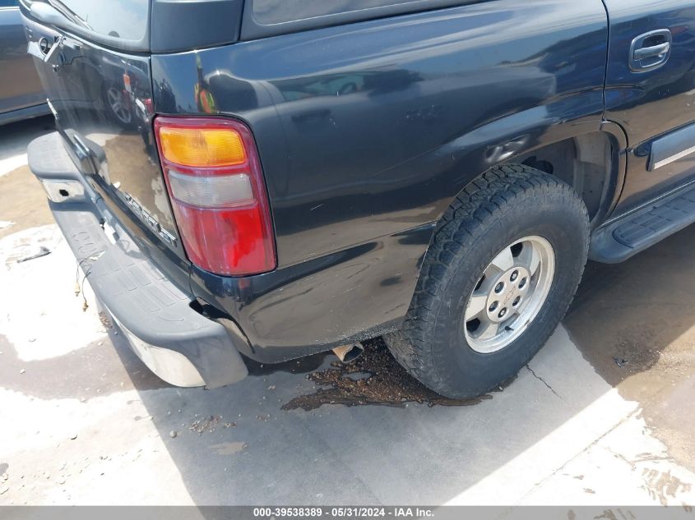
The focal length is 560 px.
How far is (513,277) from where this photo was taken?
2182 mm

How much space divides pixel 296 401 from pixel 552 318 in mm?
1146

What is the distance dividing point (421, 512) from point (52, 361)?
1814 millimetres

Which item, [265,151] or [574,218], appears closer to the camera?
[265,151]

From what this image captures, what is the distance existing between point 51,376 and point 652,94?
109 inches

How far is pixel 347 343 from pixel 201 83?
0.96 meters

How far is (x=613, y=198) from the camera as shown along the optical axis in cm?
234

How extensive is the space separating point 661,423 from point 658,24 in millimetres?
1498

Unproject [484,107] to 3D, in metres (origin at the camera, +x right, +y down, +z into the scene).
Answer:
(0.41, -0.46, 1.69)

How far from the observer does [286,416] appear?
231cm

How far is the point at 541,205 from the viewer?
2023mm

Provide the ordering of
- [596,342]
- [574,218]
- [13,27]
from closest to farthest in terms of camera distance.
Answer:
1. [574,218]
2. [596,342]
3. [13,27]

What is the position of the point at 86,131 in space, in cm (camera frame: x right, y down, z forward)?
(-92, -46, 199)

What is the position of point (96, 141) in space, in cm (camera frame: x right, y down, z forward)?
(-87, -41, 194)

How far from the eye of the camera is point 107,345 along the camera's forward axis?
271 centimetres

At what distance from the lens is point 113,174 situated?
194cm

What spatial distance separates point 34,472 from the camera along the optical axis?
213 cm

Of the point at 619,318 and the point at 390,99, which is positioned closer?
the point at 390,99

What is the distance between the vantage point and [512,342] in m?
2.33

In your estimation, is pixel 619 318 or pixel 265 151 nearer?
pixel 265 151

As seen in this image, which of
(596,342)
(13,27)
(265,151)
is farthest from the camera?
(13,27)

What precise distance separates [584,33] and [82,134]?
70.4 inches

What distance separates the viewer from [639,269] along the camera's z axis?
306 cm
